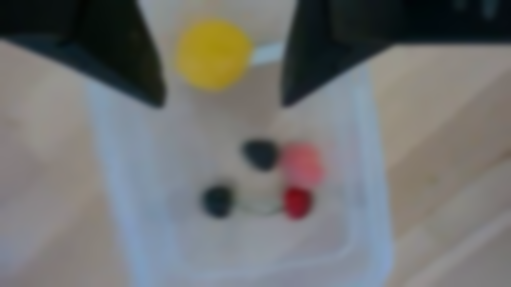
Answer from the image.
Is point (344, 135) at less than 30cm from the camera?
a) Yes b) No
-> a) Yes
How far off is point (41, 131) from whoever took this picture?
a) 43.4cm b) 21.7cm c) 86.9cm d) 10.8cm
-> b) 21.7cm
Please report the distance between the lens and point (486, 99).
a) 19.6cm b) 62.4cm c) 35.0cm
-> a) 19.6cm
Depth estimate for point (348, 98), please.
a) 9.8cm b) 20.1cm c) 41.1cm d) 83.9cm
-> b) 20.1cm
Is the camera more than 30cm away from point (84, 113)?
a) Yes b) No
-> b) No
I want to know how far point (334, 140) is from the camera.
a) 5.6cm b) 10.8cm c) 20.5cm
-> c) 20.5cm
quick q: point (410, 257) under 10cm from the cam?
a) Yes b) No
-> b) No
